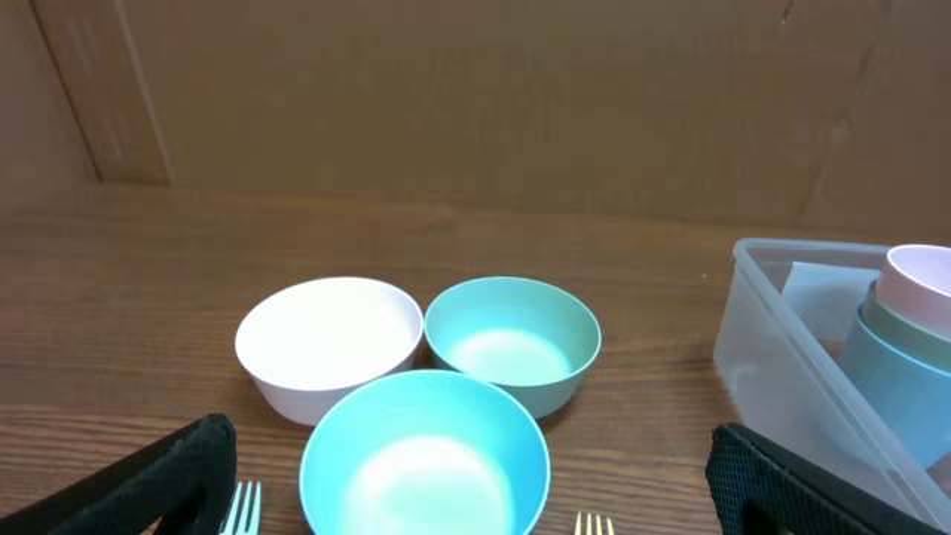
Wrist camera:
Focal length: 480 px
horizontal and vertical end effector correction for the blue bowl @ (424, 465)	Left by 3.0 centimeters, down by 15.1 centimeters.
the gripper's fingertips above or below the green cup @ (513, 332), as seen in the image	Below.
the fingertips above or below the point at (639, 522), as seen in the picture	Above.
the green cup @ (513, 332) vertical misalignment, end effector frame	Down by 14.3 centimeters.
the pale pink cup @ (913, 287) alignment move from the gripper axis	Right by 22.5 centimeters, down by 4.4 centimeters.
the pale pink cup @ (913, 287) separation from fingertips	27.2 centimeters.
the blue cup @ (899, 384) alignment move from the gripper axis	Right by 23.0 centimeters, down by 9.8 centimeters.
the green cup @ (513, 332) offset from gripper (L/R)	Right by 2.9 centimeters.
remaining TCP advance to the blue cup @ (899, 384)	13.5 centimeters.
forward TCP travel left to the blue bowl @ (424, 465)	12.8 centimeters.
